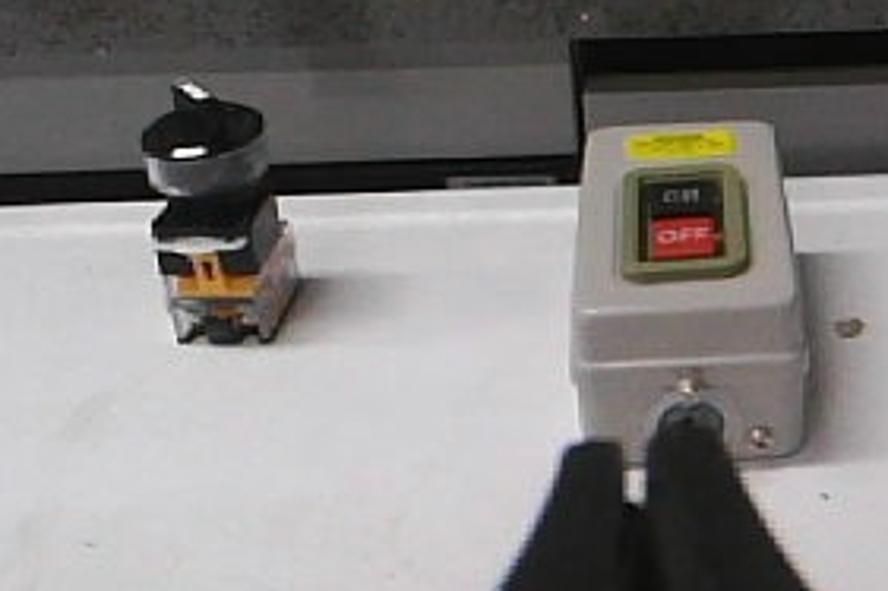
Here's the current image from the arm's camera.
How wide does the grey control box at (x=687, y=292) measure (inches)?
2.2 in
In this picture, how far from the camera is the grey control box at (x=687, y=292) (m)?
0.382 m
